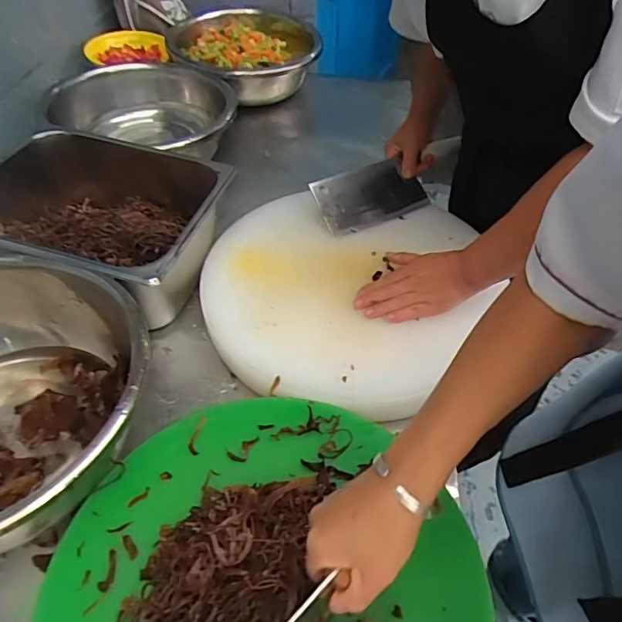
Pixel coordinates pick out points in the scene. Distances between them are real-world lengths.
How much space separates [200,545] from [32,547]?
0.198 metres

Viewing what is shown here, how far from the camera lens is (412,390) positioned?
58.7 centimetres

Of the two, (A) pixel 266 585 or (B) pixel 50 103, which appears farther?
(B) pixel 50 103

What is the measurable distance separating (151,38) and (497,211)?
3.098 ft

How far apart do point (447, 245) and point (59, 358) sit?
59.0 cm

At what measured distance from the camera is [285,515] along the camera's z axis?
460 mm

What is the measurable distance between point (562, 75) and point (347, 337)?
1.220 ft

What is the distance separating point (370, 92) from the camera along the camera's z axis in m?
1.169

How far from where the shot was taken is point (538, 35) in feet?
1.572

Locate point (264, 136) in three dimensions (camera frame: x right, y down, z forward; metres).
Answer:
(-0.099, -0.372, 1.037)

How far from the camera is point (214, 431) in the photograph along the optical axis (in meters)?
0.541

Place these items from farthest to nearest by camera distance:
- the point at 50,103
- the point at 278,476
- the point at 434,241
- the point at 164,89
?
the point at 164,89, the point at 50,103, the point at 434,241, the point at 278,476

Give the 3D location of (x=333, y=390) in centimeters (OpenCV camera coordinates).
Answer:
(2.7, 9.6, 58.4)

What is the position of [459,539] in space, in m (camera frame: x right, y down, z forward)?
(0.140, 0.215, 0.458)

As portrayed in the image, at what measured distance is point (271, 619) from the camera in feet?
1.280

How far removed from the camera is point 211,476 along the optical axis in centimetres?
50.6

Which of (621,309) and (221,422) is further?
(221,422)

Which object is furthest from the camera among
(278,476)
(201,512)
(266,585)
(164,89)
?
(164,89)

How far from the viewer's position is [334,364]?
23.80 inches

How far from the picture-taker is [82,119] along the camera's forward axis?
37.94 inches

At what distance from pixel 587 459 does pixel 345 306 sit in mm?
336

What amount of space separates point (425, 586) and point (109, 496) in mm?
314

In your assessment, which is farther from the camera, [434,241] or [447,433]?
[434,241]
